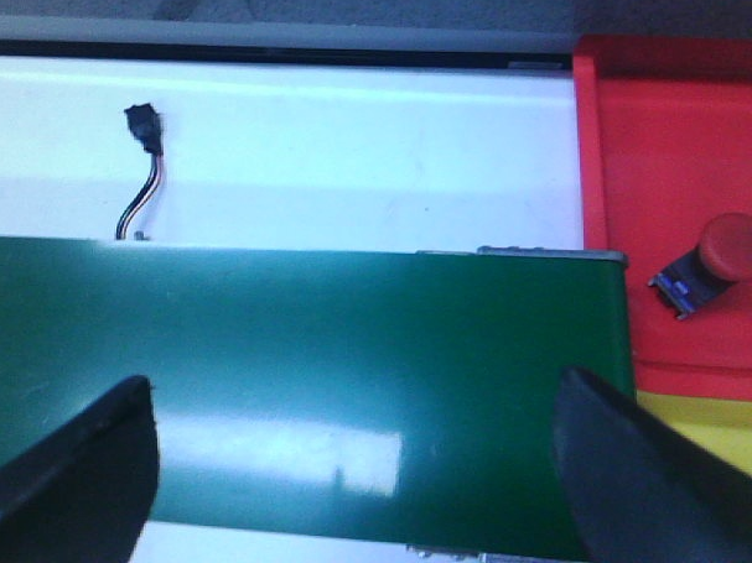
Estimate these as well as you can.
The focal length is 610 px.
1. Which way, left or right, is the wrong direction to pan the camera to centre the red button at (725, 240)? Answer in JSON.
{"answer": "left"}
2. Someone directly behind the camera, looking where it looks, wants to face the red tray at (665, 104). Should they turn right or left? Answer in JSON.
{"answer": "right"}
